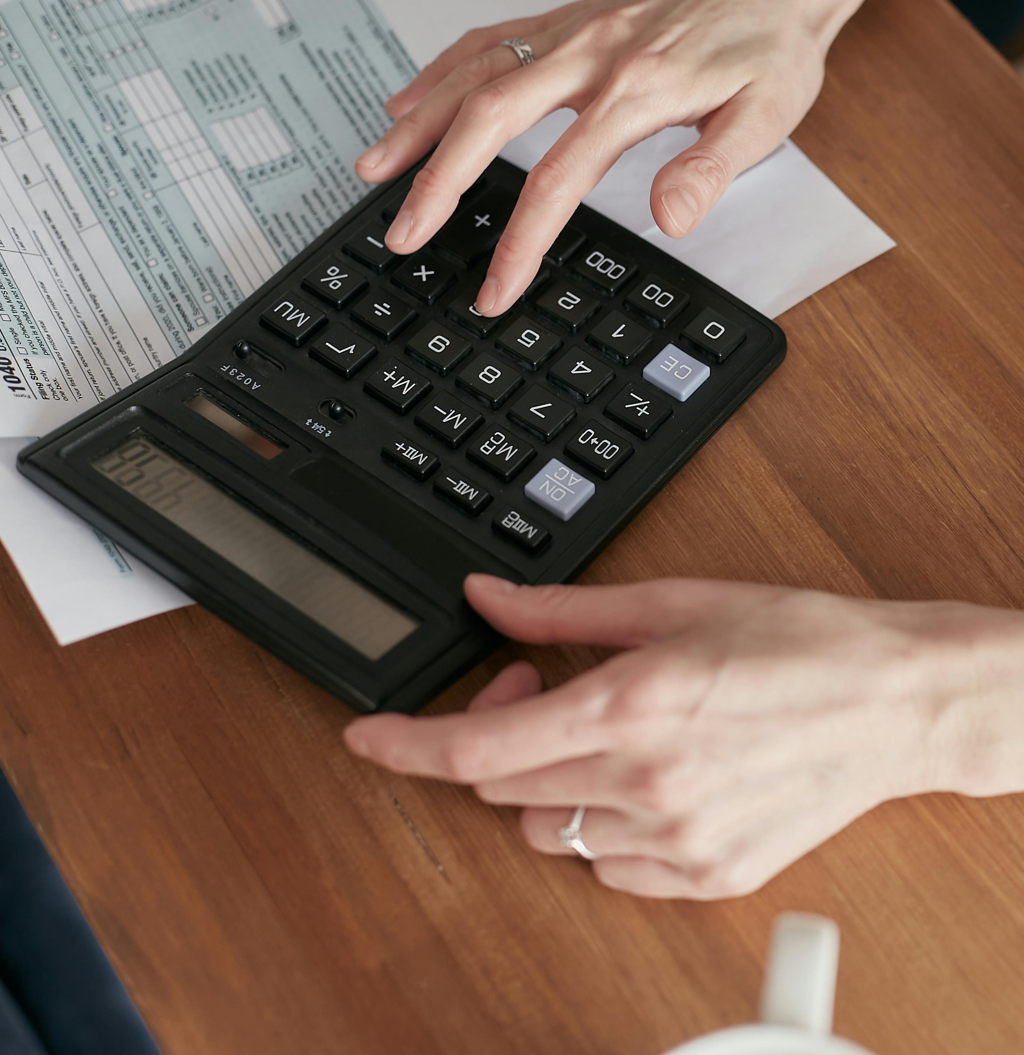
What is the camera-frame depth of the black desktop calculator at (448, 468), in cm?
48.8
